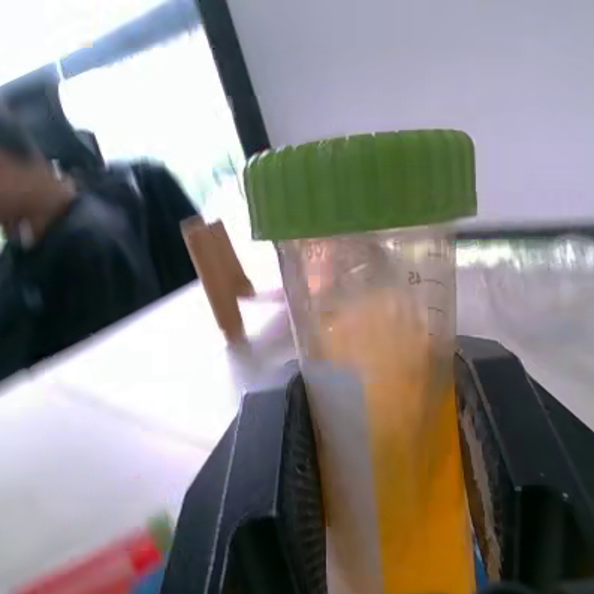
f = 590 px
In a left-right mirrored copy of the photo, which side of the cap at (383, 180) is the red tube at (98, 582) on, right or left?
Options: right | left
right
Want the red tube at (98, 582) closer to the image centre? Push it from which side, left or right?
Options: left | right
left
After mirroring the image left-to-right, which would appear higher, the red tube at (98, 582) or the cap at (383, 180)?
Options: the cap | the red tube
the cap
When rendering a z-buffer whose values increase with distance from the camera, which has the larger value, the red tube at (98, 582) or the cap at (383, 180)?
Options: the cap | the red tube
the red tube
